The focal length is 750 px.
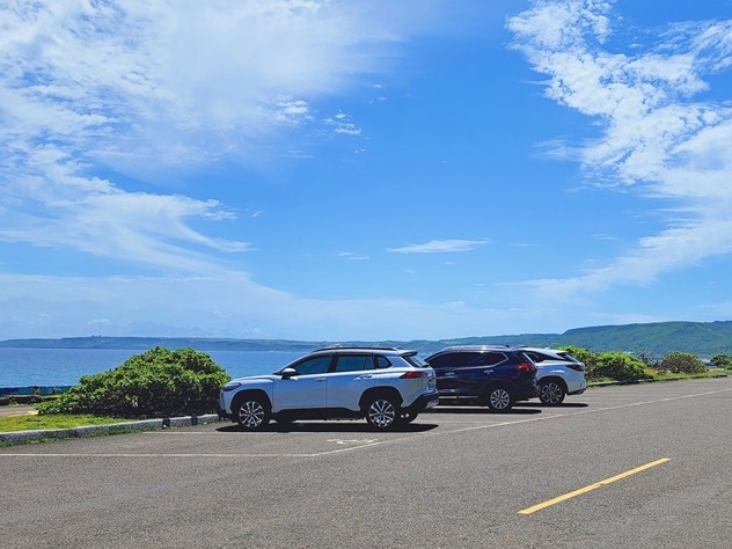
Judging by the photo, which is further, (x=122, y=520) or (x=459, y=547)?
(x=122, y=520)

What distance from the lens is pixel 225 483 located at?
9587mm

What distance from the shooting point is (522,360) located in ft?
70.7

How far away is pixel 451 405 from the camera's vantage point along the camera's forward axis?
2336cm

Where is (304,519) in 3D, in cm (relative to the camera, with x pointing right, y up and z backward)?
(-60, -243, -742)

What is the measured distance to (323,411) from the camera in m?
16.1

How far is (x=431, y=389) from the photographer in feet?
53.9

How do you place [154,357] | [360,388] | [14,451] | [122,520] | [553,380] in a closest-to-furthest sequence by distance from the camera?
[122,520], [14,451], [360,388], [154,357], [553,380]

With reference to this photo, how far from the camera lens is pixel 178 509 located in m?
8.11

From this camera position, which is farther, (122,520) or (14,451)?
(14,451)

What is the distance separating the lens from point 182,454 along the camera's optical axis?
12542 millimetres

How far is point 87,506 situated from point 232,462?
3.21m

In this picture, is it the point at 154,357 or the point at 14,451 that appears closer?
the point at 14,451

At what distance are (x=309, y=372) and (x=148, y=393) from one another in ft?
13.3

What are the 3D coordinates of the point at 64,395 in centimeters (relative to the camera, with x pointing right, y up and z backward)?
(-691, -284, -1803)

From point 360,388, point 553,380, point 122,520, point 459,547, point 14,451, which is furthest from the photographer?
point 553,380

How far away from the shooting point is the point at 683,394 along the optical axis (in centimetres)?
2810

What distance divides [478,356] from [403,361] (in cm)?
629

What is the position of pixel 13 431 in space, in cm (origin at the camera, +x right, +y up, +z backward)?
(-643, -292, -1442)

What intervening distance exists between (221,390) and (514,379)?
8.68 meters

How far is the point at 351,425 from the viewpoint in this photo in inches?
667

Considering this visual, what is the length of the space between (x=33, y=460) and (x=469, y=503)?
24.8 feet

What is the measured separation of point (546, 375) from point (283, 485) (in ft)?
51.8
